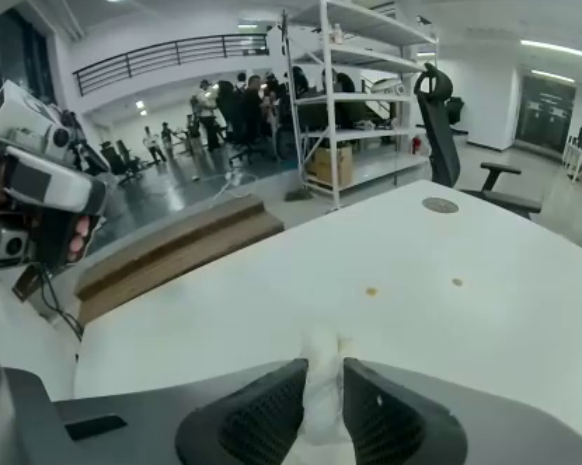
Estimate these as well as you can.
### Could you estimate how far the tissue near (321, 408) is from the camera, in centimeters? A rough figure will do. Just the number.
8

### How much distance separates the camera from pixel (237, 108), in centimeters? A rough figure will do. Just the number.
284

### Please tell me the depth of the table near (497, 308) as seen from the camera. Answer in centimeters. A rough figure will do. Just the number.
12

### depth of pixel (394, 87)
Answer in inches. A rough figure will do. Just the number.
84

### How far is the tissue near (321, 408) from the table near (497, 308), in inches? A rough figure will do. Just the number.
7

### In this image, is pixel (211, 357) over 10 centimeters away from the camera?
yes

